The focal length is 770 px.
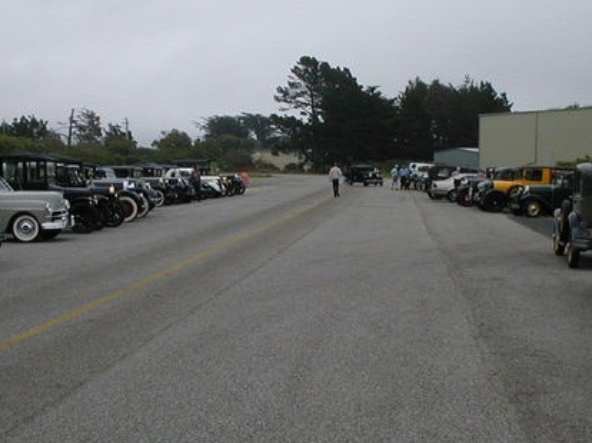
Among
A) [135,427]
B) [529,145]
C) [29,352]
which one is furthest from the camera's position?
[529,145]

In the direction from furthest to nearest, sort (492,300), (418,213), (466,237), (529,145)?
1. (529,145)
2. (418,213)
3. (466,237)
4. (492,300)

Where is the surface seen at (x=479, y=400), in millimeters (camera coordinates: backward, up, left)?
(-5824, -1346, -1372)

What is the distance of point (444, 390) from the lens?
6050 mm

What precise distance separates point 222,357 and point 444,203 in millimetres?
31824

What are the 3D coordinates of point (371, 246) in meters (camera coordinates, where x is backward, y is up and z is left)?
(-16.88, -0.55, -1.63)

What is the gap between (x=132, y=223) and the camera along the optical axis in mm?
24620

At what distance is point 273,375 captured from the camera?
21.0 ft

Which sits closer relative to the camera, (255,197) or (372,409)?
(372,409)

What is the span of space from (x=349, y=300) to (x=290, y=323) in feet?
5.52

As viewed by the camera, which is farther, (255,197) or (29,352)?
(255,197)

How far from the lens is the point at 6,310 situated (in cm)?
915

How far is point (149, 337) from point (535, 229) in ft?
57.1

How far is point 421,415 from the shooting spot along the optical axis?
214 inches

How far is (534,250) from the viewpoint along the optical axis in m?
16.8

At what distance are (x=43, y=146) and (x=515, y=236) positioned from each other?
165ft

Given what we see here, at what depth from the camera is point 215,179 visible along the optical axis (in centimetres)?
4478

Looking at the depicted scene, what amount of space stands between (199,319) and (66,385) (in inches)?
111

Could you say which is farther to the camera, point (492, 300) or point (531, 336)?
point (492, 300)

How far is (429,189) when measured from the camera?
140 feet

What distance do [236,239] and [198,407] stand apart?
12.9m

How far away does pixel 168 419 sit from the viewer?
204 inches

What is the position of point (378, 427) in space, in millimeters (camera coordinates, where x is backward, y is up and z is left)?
(-5147, -1382, -547)
